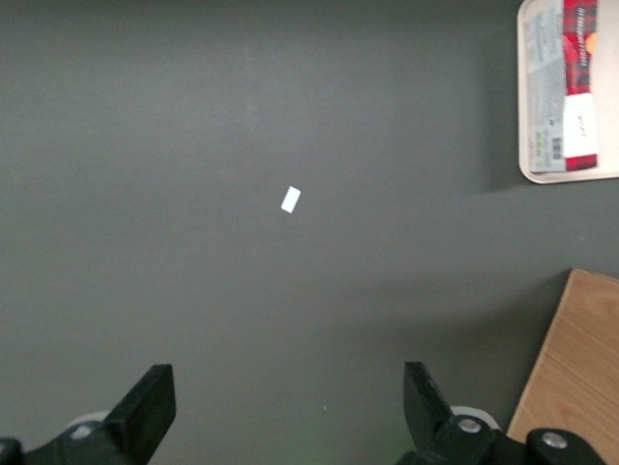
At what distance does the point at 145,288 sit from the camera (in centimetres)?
64.1

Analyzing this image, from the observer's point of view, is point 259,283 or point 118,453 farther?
point 259,283

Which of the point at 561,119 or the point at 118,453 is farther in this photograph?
the point at 561,119

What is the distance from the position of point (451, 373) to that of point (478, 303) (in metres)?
0.123

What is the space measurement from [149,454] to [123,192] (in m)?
0.567

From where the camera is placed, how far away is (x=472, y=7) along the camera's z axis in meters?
0.560

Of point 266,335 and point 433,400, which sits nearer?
point 433,400

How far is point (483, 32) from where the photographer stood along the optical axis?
0.563 m

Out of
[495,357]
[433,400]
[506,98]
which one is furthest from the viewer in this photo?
[495,357]

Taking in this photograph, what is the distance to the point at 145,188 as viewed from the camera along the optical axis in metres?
0.620

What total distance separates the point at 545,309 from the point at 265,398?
471 mm

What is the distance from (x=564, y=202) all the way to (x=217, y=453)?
2.289ft

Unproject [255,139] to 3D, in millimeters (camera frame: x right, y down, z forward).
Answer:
(-81, -140, 600)

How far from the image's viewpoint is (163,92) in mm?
599

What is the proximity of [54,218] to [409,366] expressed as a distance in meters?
0.670

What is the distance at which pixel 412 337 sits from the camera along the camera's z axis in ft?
2.050

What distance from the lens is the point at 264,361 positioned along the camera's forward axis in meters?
0.645

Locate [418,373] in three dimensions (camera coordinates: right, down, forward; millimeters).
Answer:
(37, 47, 131)

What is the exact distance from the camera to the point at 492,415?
0.635 m

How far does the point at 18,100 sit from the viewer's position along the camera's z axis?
24.20 inches

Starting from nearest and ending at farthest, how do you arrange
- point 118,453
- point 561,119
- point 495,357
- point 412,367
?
point 118,453 < point 412,367 < point 561,119 < point 495,357

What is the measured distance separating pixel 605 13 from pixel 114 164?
29.52 inches

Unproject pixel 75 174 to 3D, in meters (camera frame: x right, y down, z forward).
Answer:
(-0.368, -0.091, 0.624)
